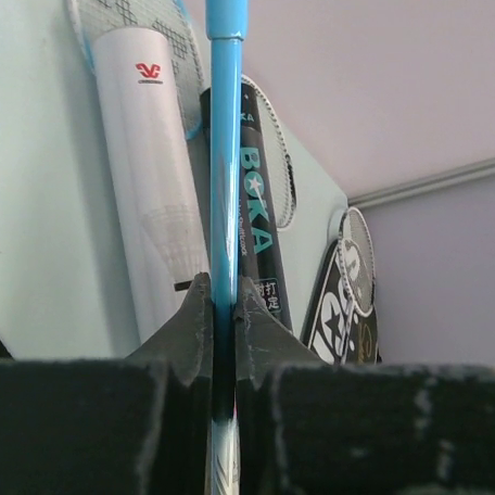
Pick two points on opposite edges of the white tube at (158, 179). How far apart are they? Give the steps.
Physical size ~ 6.2 cm
Edge pixels: (114, 187), (191, 174)
Apparent size = sqrt((191 - 114)**2 + (187 - 174)**2) = 78 px
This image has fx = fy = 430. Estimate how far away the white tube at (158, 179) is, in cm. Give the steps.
Distance = focal length * physical size / apparent size = 430 * 6.2 / 78 = 34.2 cm
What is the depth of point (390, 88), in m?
0.672
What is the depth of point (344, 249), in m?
0.792
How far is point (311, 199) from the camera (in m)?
0.759
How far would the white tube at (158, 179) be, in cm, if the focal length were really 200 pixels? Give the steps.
Distance = focal length * physical size / apparent size = 200 * 6.2 / 78 = 15.9 cm
